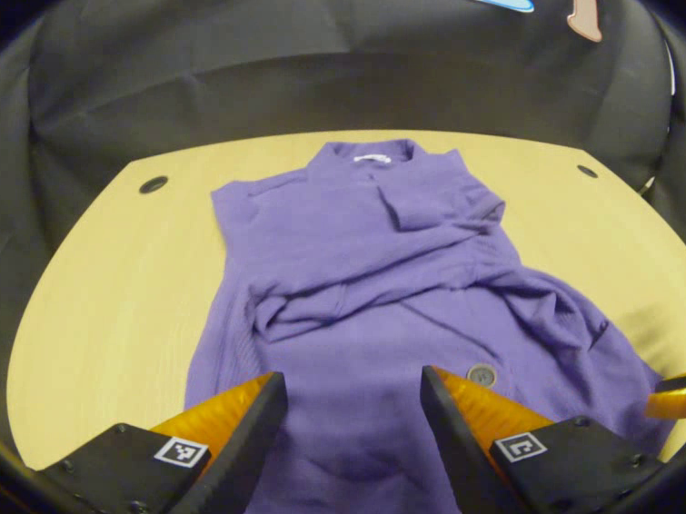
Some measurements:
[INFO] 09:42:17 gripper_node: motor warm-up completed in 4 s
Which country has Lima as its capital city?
Peru
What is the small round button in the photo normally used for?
Fastening clothing
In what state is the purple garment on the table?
Partly folded
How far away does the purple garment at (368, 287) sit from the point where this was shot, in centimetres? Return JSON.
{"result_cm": 22.1}
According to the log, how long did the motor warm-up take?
The motor warm-up took 4 s.
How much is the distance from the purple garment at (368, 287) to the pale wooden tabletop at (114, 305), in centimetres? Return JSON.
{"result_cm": 26.3}
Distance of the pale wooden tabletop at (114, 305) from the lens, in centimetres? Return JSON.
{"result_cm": 23.2}
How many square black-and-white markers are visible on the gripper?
There are two square black-and-white markers visible on the gripper.
